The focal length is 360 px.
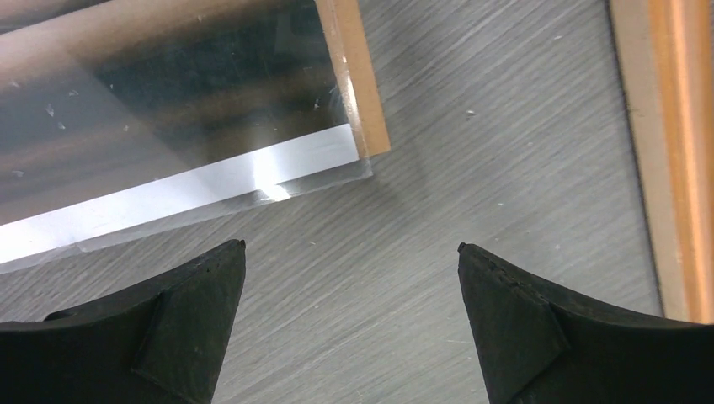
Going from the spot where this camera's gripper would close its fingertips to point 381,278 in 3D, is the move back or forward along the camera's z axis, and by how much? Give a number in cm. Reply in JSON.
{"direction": "forward", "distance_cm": 4.8}

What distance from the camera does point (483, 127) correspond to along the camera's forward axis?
16.2 centimetres

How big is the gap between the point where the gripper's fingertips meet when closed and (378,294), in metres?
0.064

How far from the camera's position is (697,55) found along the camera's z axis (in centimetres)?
14.5

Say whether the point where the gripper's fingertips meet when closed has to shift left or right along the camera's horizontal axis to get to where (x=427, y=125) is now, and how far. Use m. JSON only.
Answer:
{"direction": "right", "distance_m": 0.033}

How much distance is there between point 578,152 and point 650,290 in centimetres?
12.6

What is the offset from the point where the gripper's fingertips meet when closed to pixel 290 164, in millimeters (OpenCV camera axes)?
(-26, -35, 8)

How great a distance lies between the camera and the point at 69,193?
151 millimetres

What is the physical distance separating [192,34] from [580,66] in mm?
156

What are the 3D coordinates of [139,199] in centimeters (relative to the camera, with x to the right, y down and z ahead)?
(-9.4, -0.2, 15.6)

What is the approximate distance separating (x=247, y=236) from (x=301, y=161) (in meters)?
0.048

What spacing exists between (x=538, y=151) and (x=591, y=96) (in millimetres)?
32

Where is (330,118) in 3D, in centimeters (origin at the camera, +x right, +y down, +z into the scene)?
(-1.1, -3.5, 15.0)

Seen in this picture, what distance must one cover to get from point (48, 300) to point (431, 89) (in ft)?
0.690

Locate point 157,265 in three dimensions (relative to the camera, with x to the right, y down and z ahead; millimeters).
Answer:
(-97, 30, 177)

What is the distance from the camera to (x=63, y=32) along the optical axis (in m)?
0.123

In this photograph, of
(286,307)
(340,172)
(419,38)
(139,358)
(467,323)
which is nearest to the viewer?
(139,358)

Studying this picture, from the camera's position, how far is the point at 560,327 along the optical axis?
0.248 feet

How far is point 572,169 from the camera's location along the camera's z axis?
7.02 inches

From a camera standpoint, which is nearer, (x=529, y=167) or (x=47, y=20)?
(x=47, y=20)

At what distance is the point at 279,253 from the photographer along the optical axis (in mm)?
182

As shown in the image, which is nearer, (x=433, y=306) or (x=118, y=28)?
(x=118, y=28)

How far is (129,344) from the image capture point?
7.3cm

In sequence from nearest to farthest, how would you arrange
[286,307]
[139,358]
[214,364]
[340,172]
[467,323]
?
[139,358] < [214,364] < [340,172] < [286,307] < [467,323]

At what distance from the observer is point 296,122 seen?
14.9 centimetres

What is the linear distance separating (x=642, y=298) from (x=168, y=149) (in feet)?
0.936
